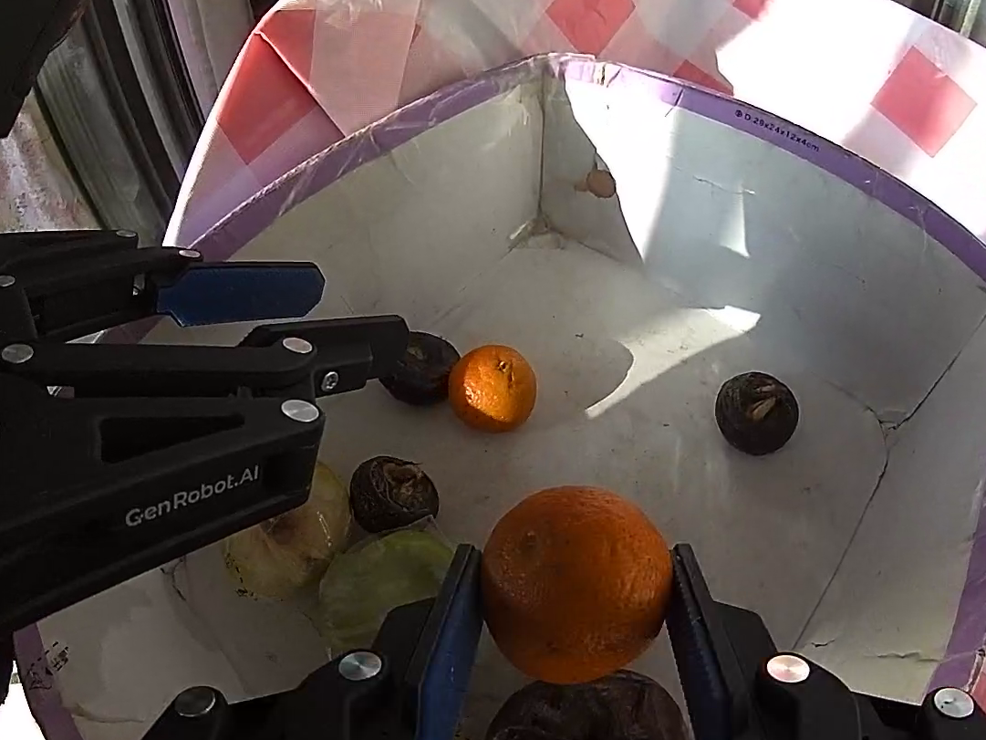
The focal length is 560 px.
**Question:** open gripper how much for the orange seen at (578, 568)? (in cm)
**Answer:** 3.6cm

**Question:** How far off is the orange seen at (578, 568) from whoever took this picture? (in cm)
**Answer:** 9.8cm

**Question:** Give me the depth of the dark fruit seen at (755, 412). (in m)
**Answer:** 0.240m

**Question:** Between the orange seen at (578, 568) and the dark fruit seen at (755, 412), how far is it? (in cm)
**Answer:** 16.5cm

